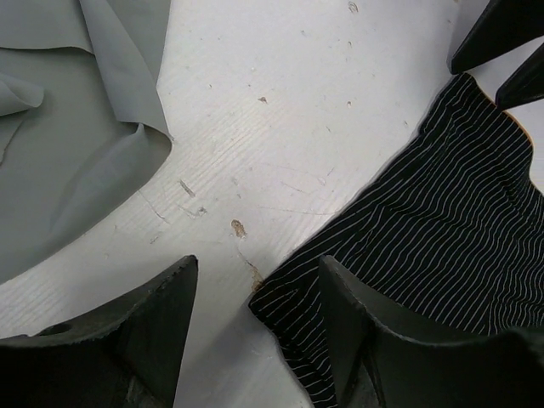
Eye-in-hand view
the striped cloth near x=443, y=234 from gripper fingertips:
13.5 cm
